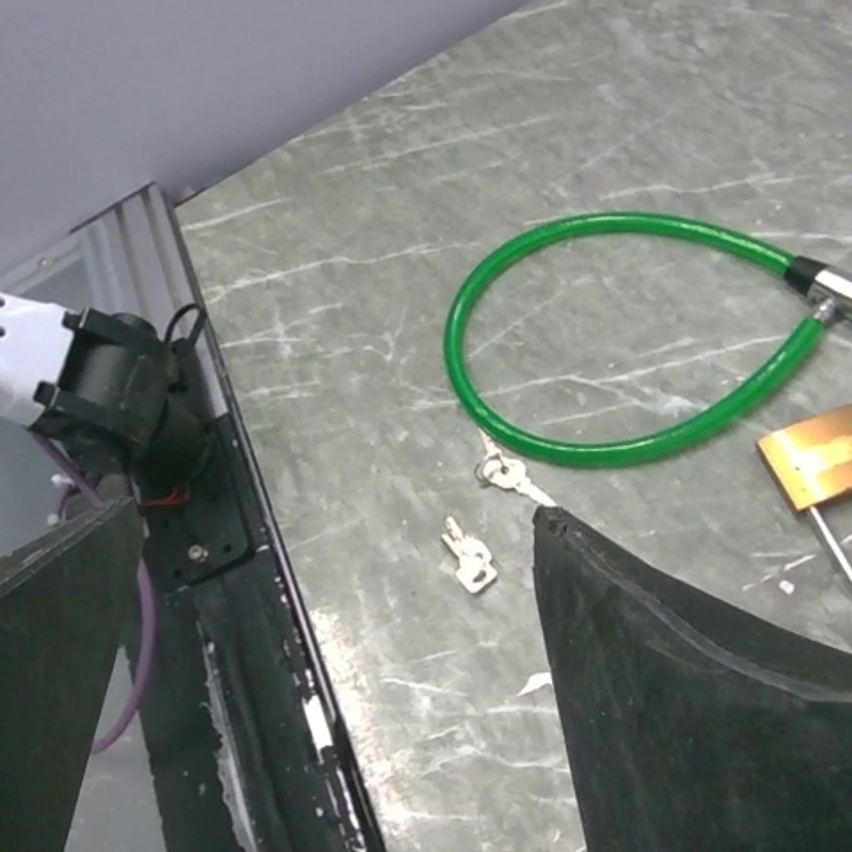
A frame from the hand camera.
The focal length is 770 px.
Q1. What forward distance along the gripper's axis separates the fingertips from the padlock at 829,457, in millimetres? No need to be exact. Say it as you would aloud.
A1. One hundred sixty-nine millimetres.

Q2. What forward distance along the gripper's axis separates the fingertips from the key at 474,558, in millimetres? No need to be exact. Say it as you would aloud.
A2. One hundred fifty-five millimetres.

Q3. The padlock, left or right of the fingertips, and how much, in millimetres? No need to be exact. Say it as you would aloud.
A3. Right two hundred fifty-seven millimetres.

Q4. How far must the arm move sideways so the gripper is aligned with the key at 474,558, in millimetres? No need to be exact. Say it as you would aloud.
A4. Right seventy-four millimetres.

